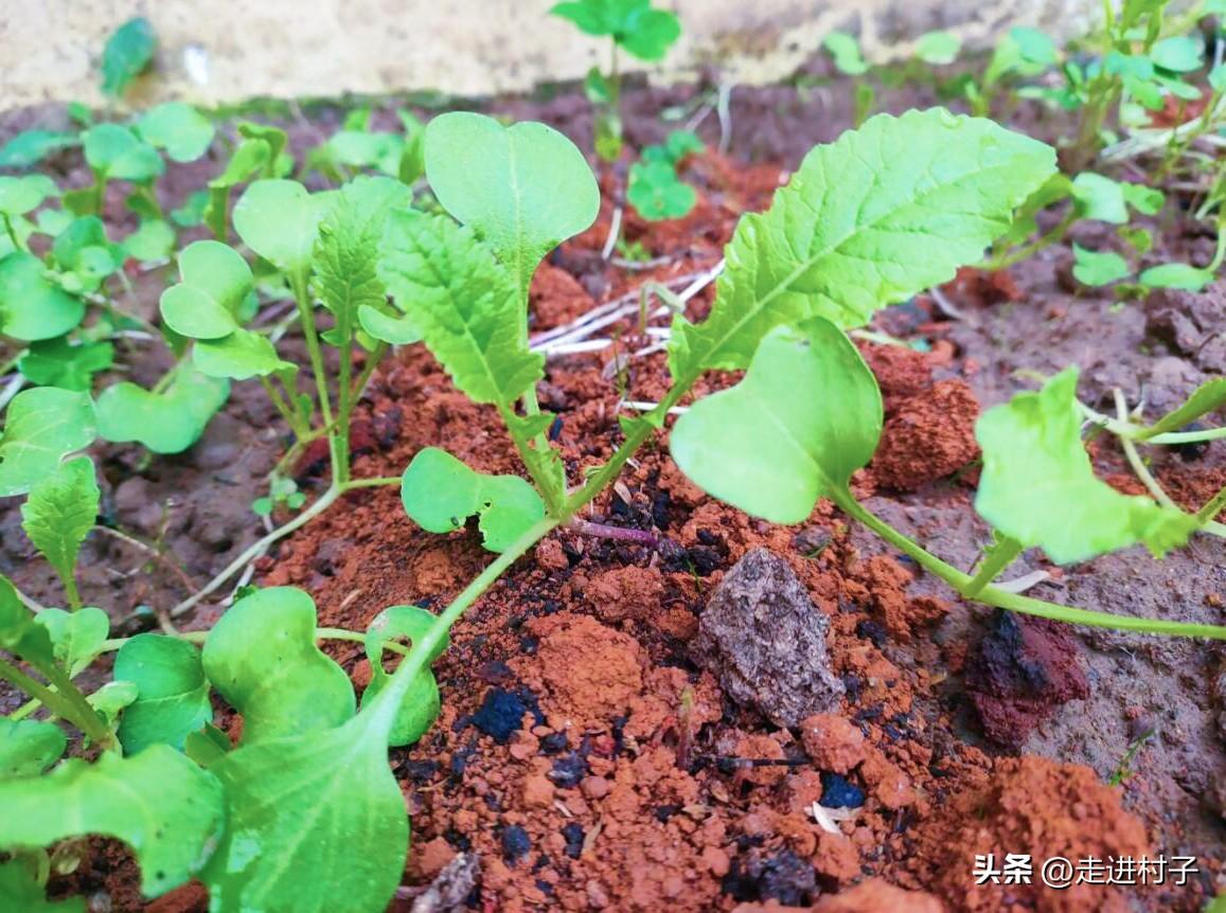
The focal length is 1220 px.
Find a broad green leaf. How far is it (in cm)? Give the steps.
Position in the image: (865, 229)
Edge pixels: (670, 347), (1026, 138)
Apparent span = sqrt((1026 - 670)^2 + (347 - 138)^2) = 413 px
Physical span: about 5.4 cm
Depth = focal length * physical span / apparent span = 1220 * 5.4 / 413 = 16.0 cm
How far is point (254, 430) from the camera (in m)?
0.220
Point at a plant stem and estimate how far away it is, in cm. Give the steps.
Position in the image: (259, 549)
Edge pixels: (171, 615), (340, 488)
Apparent span = sqrt((340 - 171)^2 + (615 - 488)^2) = 211 px
Physical span: about 3.4 cm
Depth = focal length * physical span / apparent span = 1220 * 3.4 / 211 = 19.7 cm
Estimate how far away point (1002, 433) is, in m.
0.134
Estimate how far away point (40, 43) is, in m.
0.264
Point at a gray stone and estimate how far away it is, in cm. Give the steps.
Position in the image: (767, 641)
Edge pixels: (733, 567), (803, 718)
Apparent span = sqrt((803 - 733)^2 + (718 - 567)^2) = 166 px
Physical span: about 2.1 cm
Depth = focal length * physical span / apparent span = 1220 * 2.1 / 166 = 15.4 cm
